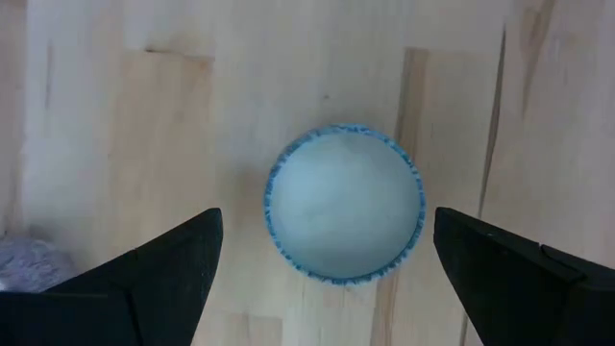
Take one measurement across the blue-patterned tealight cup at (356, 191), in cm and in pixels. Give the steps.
Actual span ~ 6.0 cm
Endpoints: (288, 260), (400, 148)
Apparent span = sqrt((400 - 288)**2 + (260 - 148)**2) = 158 px
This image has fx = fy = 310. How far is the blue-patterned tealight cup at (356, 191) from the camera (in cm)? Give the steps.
Distance from the camera = focal length * actual span / apparent span = 310 * 6.0 / 158 = 11.8 cm
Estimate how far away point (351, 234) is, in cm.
12.1
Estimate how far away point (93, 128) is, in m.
0.148
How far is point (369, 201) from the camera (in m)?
0.119
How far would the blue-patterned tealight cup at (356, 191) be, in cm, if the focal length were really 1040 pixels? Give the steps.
Distance from the camera = focal length * actual span / apparent span = 1040 * 6.0 / 158 = 39.5 cm
